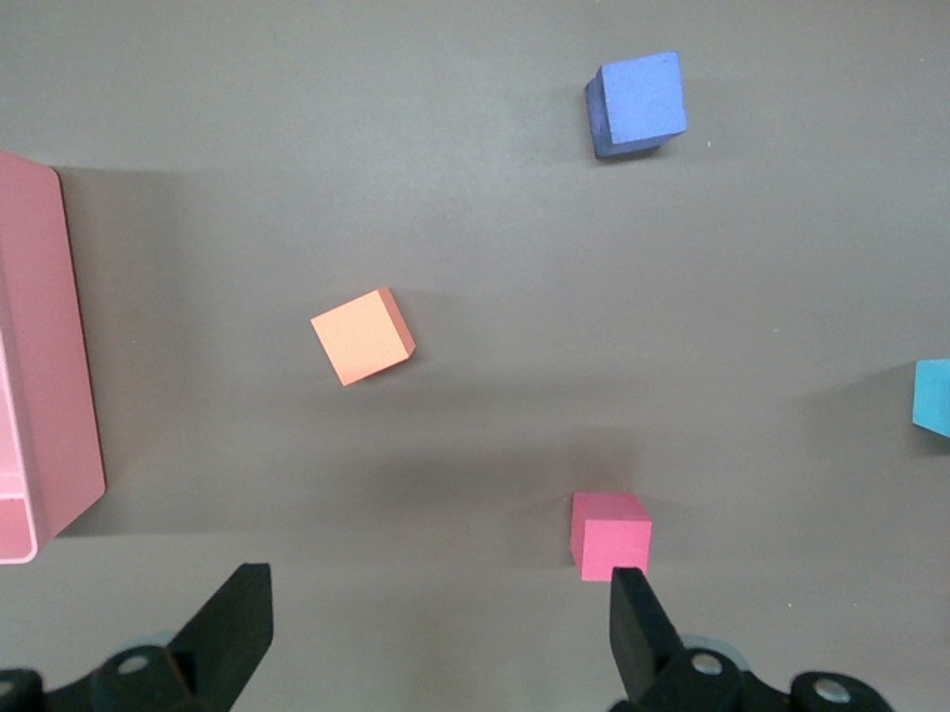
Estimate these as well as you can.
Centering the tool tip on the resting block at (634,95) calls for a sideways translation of 13 cm right.
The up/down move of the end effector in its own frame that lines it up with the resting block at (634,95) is 24 cm up.
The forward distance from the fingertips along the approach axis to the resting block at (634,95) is 29 cm.
